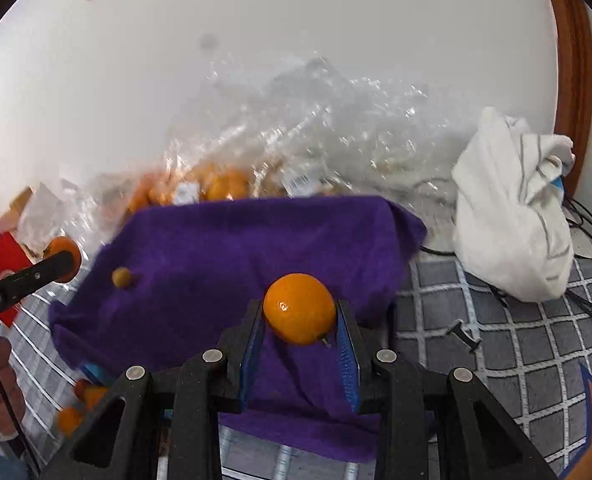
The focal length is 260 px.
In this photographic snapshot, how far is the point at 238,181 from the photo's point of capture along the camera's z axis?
0.346m

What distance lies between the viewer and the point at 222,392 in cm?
6.5

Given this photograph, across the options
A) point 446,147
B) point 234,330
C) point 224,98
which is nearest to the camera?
point 234,330

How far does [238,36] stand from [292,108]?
0.148 m

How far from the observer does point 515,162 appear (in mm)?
153

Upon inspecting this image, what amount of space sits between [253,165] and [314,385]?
294 mm

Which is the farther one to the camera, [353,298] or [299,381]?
[353,298]

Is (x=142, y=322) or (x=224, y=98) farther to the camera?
(x=224, y=98)

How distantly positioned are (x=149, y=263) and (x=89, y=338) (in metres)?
0.121

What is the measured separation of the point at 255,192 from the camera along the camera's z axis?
1.026ft

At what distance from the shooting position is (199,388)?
0.201ft

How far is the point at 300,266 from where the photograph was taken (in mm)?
233

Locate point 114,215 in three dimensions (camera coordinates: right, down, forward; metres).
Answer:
(-0.290, -0.040, 0.338)

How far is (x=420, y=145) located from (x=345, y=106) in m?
0.106

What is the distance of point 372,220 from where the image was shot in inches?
9.02

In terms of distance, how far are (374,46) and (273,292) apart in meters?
0.350

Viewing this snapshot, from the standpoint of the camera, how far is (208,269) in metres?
0.254

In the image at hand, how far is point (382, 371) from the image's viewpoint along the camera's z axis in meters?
0.072

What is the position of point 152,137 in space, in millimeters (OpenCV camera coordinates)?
(-274, -196, 409)

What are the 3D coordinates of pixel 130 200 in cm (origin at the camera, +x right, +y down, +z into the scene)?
(-26.9, -6.5, 35.6)

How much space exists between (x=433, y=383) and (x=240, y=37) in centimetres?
42.5

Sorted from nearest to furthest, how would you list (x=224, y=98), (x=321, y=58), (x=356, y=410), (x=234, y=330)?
(x=356, y=410) < (x=234, y=330) < (x=321, y=58) < (x=224, y=98)

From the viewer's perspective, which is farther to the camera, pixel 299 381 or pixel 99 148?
pixel 99 148
